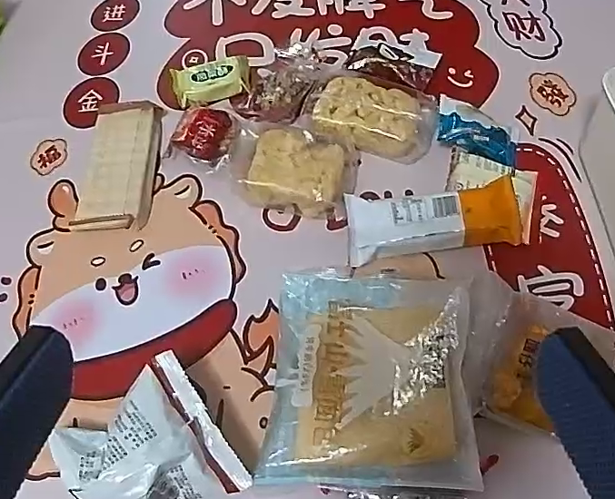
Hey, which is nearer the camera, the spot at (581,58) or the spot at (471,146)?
spot at (471,146)
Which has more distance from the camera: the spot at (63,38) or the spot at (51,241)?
spot at (63,38)
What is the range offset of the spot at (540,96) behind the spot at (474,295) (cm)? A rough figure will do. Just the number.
11
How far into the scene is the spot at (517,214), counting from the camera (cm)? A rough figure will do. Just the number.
39
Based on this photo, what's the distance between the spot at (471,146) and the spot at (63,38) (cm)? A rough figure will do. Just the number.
42
